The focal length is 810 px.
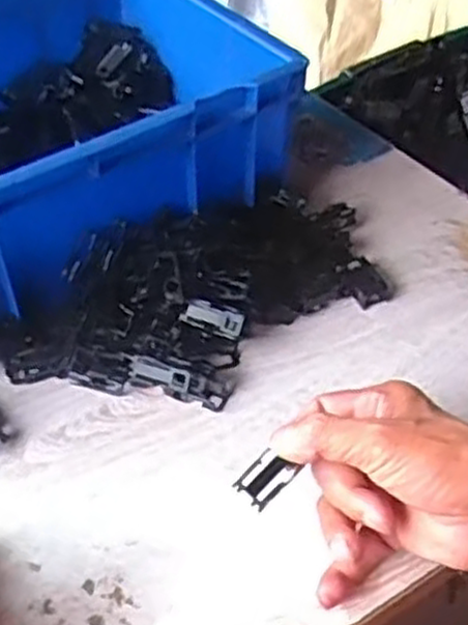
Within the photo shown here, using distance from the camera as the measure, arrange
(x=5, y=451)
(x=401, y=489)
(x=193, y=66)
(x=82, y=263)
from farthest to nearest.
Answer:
1. (x=193, y=66)
2. (x=82, y=263)
3. (x=5, y=451)
4. (x=401, y=489)

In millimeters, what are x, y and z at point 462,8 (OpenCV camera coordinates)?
(474, -628, 1765)

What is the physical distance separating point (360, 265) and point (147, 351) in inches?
6.94

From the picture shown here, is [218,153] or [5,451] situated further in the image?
[218,153]

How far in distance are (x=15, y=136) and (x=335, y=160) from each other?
27.1 centimetres

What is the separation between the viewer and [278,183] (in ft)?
2.006

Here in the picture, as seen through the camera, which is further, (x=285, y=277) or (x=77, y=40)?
(x=77, y=40)

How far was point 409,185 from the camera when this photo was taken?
26.52 inches

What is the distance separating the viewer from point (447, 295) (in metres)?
0.580

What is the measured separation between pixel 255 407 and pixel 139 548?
0.121 metres

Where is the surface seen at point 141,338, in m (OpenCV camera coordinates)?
(-0.060, 0.017, 0.527)

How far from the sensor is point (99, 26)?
72.9 cm

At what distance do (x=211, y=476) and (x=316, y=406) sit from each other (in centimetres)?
8.3

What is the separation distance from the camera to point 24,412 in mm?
512

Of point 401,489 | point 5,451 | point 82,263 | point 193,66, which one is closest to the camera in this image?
point 401,489

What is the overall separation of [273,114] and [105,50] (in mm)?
238

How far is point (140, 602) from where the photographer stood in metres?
0.418

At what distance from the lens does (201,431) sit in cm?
49.9

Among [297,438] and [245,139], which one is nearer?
[297,438]

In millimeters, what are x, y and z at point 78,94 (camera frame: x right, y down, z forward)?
(-133, -183, 701)

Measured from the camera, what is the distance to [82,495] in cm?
46.7

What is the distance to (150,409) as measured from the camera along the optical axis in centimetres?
51.3

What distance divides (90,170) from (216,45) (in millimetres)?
191
